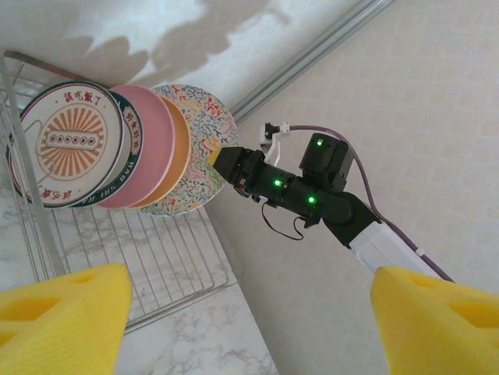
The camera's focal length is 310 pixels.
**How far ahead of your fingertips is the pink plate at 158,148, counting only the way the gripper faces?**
13.4 inches.

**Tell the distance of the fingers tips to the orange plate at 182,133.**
16.1 inches.

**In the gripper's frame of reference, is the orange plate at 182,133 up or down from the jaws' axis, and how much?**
Down: 3.5 inches.

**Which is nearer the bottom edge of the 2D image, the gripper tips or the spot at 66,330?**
The spot at 66,330.

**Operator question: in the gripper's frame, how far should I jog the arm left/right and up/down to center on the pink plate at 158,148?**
Left: 5.4 inches, down: 3.9 inches.

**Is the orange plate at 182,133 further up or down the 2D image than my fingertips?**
Up.

